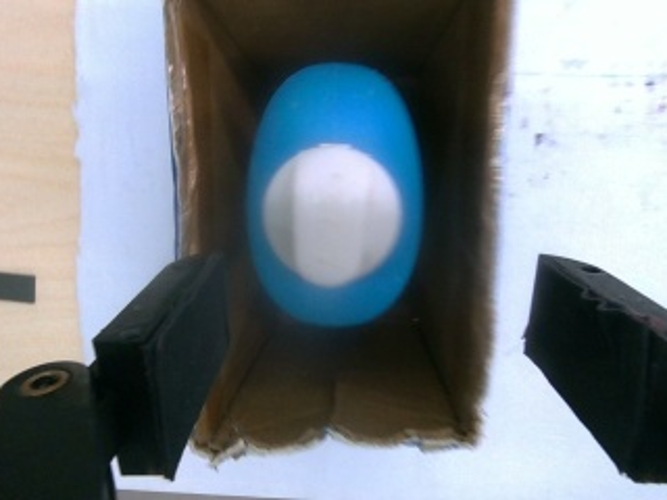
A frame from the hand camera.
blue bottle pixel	(338, 209)
